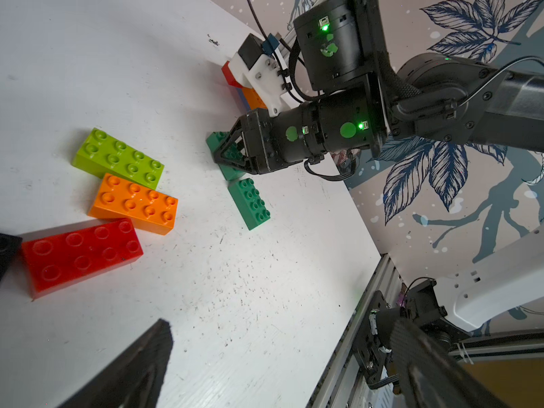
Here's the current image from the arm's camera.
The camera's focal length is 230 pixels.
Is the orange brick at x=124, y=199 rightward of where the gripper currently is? nope
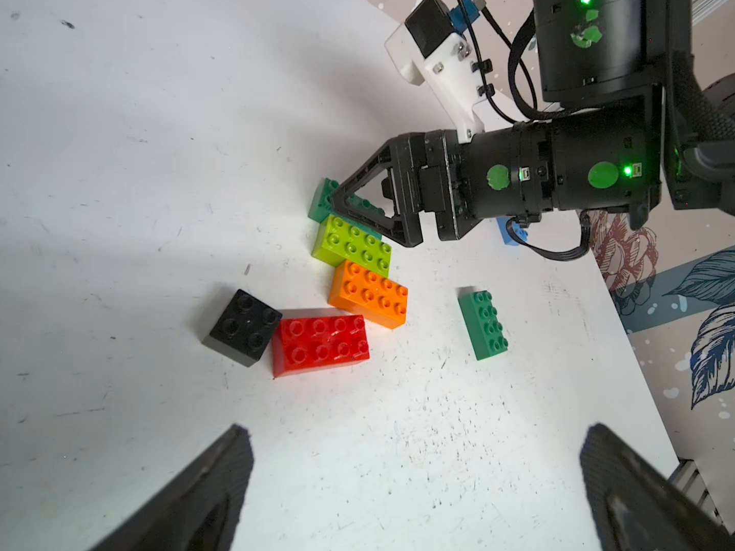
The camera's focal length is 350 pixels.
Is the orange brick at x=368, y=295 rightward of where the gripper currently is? nope
